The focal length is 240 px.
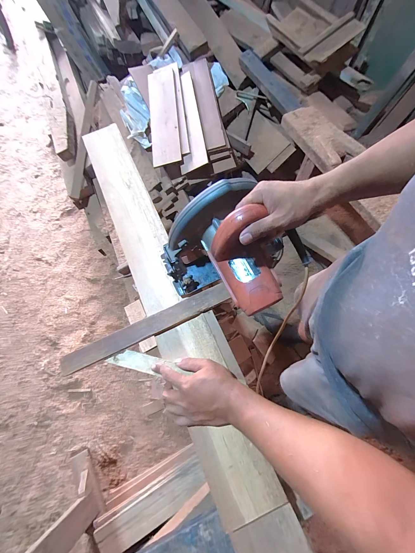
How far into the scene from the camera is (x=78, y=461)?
1067mm

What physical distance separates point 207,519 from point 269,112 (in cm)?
154.8

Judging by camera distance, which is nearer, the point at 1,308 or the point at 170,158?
the point at 170,158

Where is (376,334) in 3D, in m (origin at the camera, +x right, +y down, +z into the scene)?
(0.163, 0.056, 0.226)

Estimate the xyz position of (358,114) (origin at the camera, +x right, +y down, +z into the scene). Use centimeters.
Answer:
(74.1, -79.6, 115.7)

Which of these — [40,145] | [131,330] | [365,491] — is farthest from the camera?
[40,145]

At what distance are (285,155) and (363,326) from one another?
110.0 centimetres

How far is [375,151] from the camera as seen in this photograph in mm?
347

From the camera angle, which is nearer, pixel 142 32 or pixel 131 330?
pixel 131 330

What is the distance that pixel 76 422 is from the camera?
1.13m

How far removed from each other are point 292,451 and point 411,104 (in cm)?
144.2

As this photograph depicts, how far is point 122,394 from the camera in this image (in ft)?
3.81

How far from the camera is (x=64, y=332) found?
127.2 cm

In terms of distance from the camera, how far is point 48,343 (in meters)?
1.25

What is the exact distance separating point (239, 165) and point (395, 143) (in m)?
0.98

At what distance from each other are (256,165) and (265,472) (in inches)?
47.69

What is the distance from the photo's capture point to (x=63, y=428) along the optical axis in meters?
1.12

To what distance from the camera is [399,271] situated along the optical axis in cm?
22.1

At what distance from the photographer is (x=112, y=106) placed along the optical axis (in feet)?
4.24

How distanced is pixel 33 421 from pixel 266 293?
135.0cm

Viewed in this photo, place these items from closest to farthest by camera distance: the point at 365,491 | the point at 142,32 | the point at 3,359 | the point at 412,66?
the point at 365,491 < the point at 412,66 < the point at 3,359 < the point at 142,32

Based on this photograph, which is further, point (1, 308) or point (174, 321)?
point (1, 308)

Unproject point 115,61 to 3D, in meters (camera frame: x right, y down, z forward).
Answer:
(-0.602, -1.404, 1.534)
